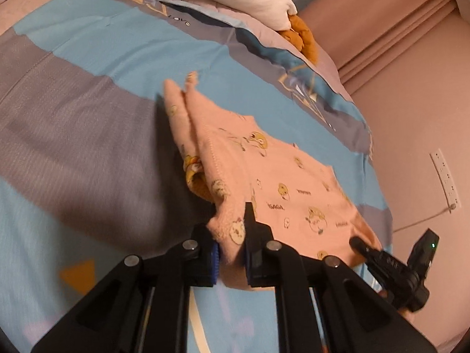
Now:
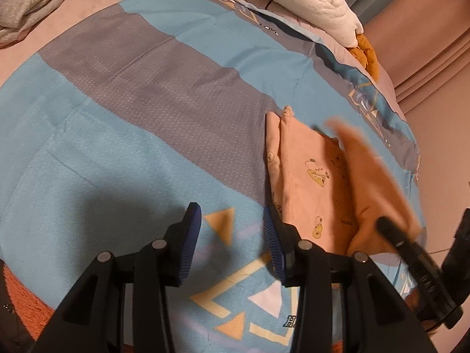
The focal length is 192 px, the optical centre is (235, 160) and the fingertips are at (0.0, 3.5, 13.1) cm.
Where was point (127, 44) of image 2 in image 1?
[5, 75]
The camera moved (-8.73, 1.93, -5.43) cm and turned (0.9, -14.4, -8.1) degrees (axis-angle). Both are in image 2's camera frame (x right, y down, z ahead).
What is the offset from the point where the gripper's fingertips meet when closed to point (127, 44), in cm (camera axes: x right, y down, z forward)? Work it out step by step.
Match in image 1: (5, 75)
Lens distortion: too large to triangulate
Depth by eye ≈ 19.4 cm
Right of the camera ≈ -14.7 cm
Down from the camera ≈ -15.7 cm
From the fingertips = (right, down, depth) − fingertips = (-14.7, -15.7, 19.4) − (0.0, 3.5, 13.1) = (-14.7, -19.2, 6.3) cm
Between the fingers? no
